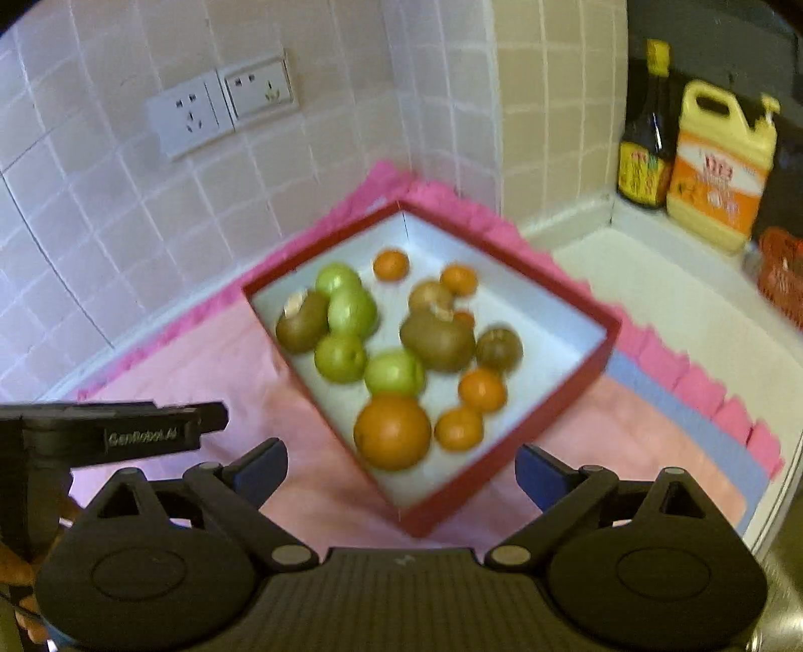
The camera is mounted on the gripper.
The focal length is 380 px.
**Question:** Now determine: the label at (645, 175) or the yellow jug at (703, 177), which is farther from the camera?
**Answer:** the label

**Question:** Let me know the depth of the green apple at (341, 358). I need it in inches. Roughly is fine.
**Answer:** about 13 in

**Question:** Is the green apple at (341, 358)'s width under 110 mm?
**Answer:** yes

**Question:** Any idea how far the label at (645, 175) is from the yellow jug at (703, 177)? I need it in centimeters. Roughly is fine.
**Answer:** about 9 cm

